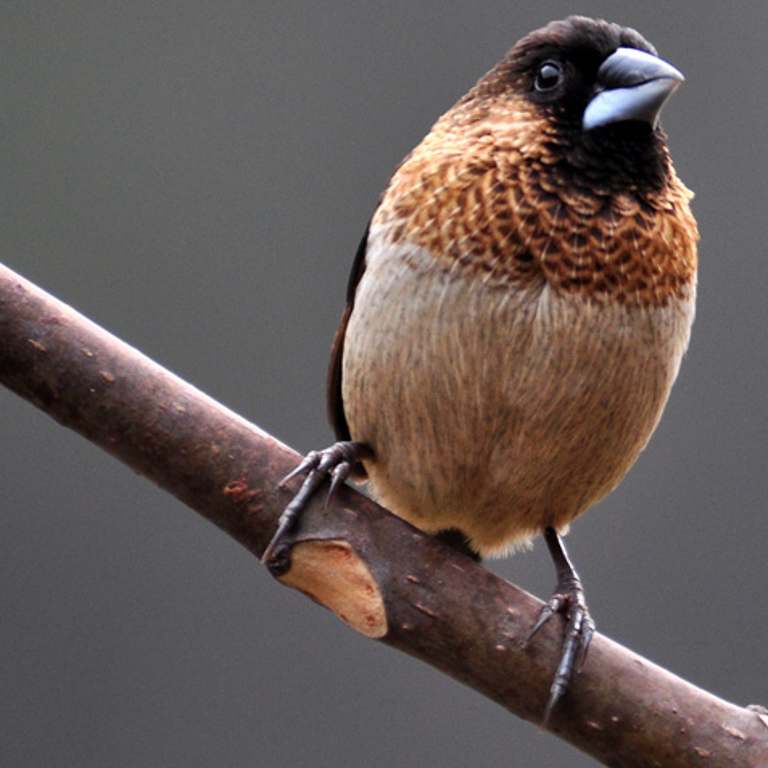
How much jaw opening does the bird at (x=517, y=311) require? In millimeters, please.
~46mm.
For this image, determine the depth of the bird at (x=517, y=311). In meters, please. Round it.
~0.31m.
